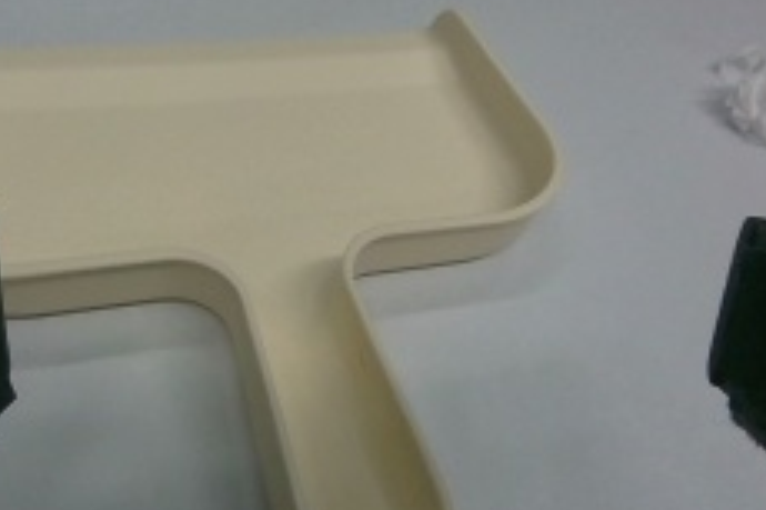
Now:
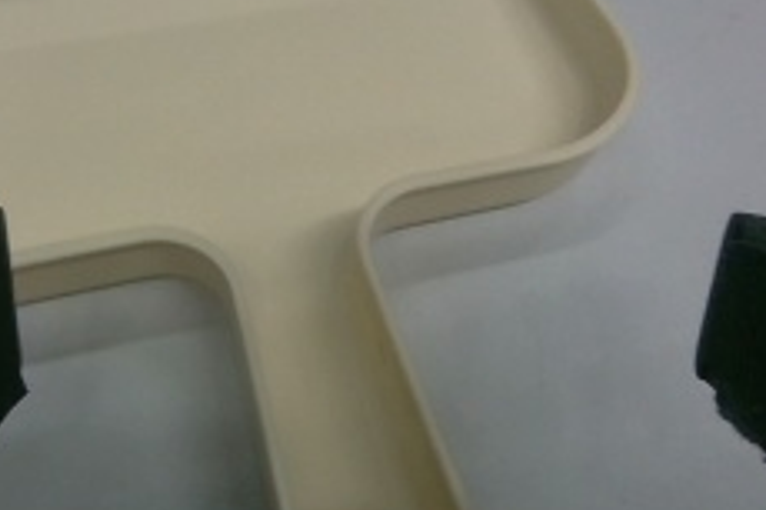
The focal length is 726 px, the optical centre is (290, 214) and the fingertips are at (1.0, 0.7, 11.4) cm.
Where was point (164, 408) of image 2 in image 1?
[173, 415]
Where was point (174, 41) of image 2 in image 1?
[184, 111]
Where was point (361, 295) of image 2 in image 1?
[346, 313]
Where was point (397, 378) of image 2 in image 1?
[378, 383]
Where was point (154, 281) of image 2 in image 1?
[166, 303]
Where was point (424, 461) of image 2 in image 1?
[399, 450]
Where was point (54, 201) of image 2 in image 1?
[81, 225]
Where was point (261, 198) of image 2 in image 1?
[259, 236]
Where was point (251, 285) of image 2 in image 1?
[256, 296]
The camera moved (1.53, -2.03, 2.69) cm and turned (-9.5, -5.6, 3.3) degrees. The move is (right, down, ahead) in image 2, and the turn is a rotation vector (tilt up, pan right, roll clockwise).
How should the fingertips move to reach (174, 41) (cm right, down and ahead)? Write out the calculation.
Match in image 1: (184, 111)
Lens distortion: small
Corrected for the turn = (184, 111) rotated by (9.5, 5.6, -3.3) degrees = (244, -10)
Shift in x = 244 - 174 = 70 px
Pixels from centre = 244 - 290 = -46 px
Depth = (focal length × move right - pixels from centre × move ahead) / shift = (726 × 1.53 - (-46) × 2.69) / 70 = (1110.78 - (-123.74)) / 70 = 1234.52 / 70 = 17.6 cm
Right of the camera = (x - centre x) × depth / focal length = (174 - 290) × 17.6 / 726 = -2.8 cm
Down from the camera = (y - centre y) × depth / focal length = (41 - 214) × 17.6 / 726 = -4.2 cm
From the fingertips = (right, down, depth) - fingertips = (-2.8, -4.2, 17.6) - (1.0, 0.7, 11.4) = (-3.8, -4.9, 6.2) cm
Between the fingers? no
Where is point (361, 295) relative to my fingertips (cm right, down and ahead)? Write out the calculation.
Match in image 1: (346, 313)
Lens distortion: small
Corrected for the turn = (346, 313) rotated by (9.5, 5.6, -3.3) degrees = (420, 187)
Shift in y = 187 - 295 = -108 px
Pixels from centre = 187 - 214 = -27 px
Depth = (focal length × move down - pixels from centre × move ahead) / shift = (726 × (-2.03) - (-27) × 2.69) / (-108) = (-1473.78 - (-72.63)) / (-108) = -1401.15 / (-108) = 13.0 cm
Right of the camera = (x - centre x) × depth / focal length = (361 - 290) × 13.0 / 726 = 1.3 cm
Down from the camera = (y - centre y) × depth / focal length = (295 - 214) × 13.0 / 726 = 1.5 cm
From the fingertips = (right, down, depth) - fingertips = (1.3, 1.5, 13.0) - (1.0, 0.7, 11.4) = (0.3, 0.8, 1.6) cm
Between the fingers? maybe
